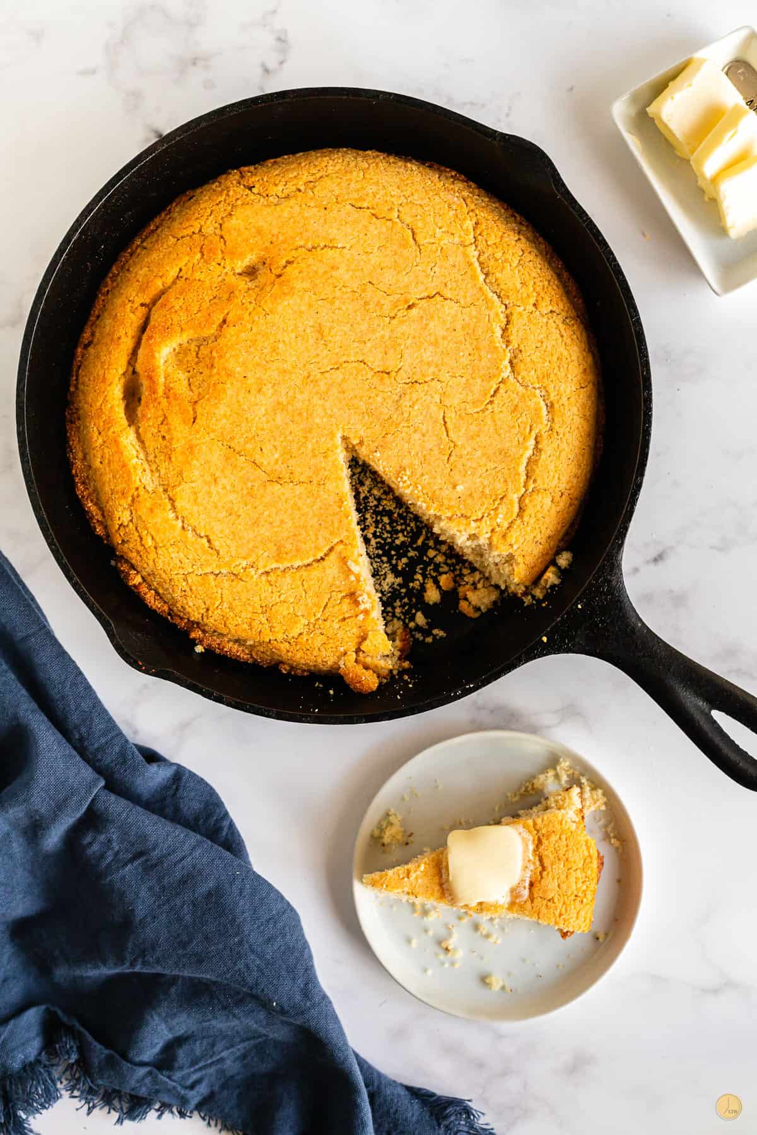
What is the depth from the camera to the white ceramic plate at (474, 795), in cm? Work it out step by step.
Opposite edges: (498, 731), (498, 1022)
Actual size parallel to the image plane ≈ 12.8 cm
Size in the image = 1022 − 731 = 291 px
Focal length ≈ 1850 px
Depth = focal length × actual size ÷ size in the image = 1850 × 12.8 ÷ 291 = 81.4 cm
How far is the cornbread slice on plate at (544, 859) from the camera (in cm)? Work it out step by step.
Opposite edges: (367, 874), (591, 926)
Actual size parallel to the image plane ≈ 9.8 cm
Size in the image = √((591 − 367)² + (926 − 874)²) = 230 px
Depth = focal length × actual size ÷ size in the image = 1850 × 9.8 ÷ 230 = 78.8 cm
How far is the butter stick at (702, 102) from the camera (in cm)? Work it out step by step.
Opposite edges: (663, 135), (725, 74)
Actual size parallel to the image plane ≈ 3.6 cm
Size in the image = √((725 − 663)² + (135 − 74)²) = 87 px
Depth = focal length × actual size ÷ size in the image = 1850 × 3.6 ÷ 87 = 76.6 cm
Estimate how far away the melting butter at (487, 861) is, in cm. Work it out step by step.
Opposite edges: (445, 849), (529, 849)
Actual size parallel to the image plane ≈ 3.5 cm
Size in the image = 529 − 445 = 84 px
Depth = focal length × actual size ÷ size in the image = 1850 × 3.5 ÷ 84 = 77.1 cm
